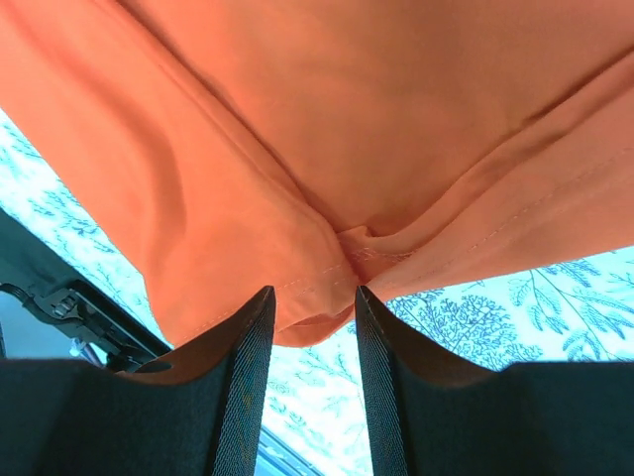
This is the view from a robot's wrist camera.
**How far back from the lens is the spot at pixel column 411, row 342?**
The spot at pixel column 411, row 342 sits about 8.9cm away.

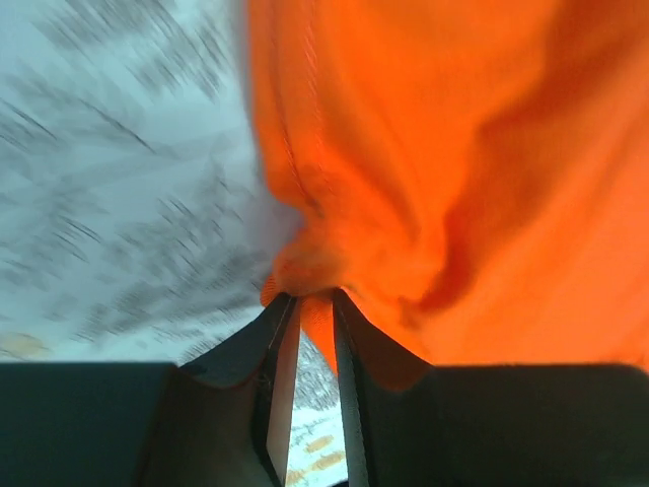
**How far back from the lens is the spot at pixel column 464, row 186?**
The spot at pixel column 464, row 186 sits about 14.2cm away.

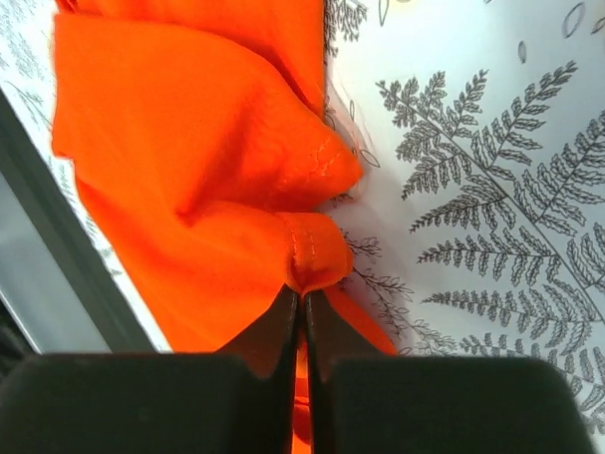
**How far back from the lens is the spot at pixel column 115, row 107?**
The spot at pixel column 115, row 107 sits about 18.4cm away.

